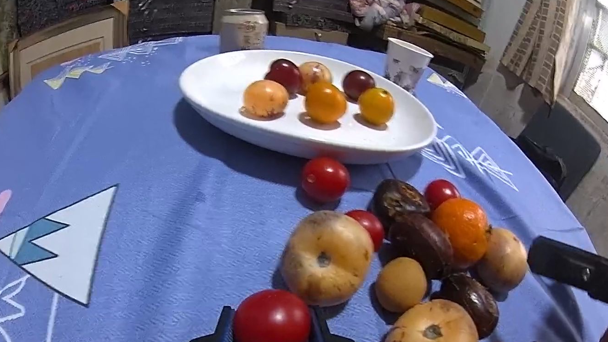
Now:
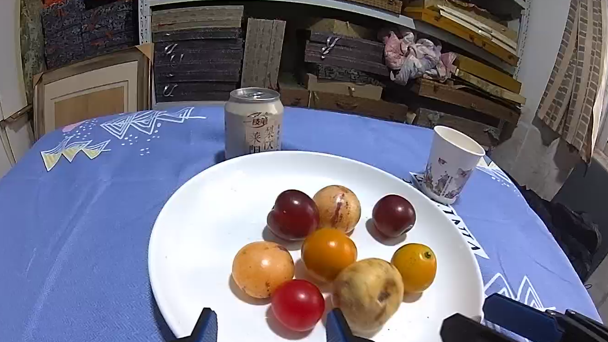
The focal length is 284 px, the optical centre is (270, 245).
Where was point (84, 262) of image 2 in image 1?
[111, 121]
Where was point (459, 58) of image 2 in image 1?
[423, 8]
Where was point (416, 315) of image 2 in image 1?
[386, 138]
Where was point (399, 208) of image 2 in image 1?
[362, 77]
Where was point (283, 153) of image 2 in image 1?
[269, 50]
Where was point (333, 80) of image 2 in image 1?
[301, 27]
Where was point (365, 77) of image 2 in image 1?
[331, 24]
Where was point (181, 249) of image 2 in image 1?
[201, 93]
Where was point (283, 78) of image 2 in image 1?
hidden
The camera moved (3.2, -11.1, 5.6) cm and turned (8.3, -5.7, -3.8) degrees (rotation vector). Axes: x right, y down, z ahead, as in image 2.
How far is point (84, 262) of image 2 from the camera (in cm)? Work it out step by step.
Match in image 1: (111, 121)
Lens distortion: too large to triangulate
Depth: about 20.6 cm
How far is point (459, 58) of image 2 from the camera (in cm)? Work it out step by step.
Match in image 1: (423, 8)
Lens distortion: too large to triangulate
Depth: about 88.3 cm
